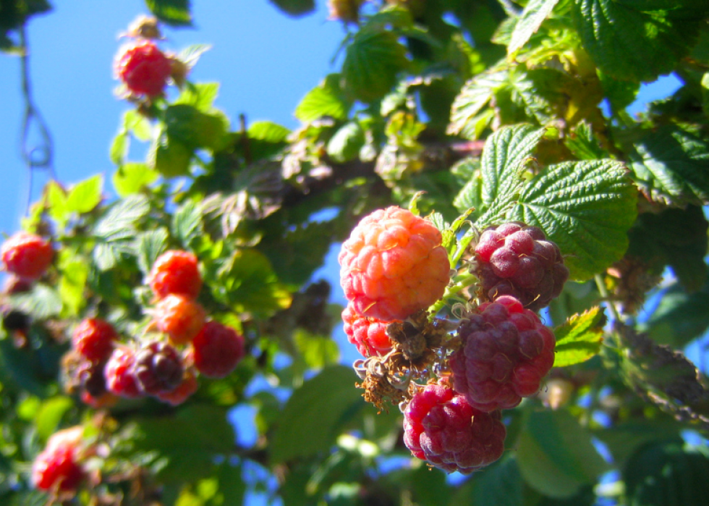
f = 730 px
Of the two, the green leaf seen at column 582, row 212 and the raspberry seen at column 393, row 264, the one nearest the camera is the raspberry.
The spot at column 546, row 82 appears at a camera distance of 8 in.
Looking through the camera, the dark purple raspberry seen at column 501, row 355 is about 5 in away.
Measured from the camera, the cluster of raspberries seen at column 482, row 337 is 5 in away.
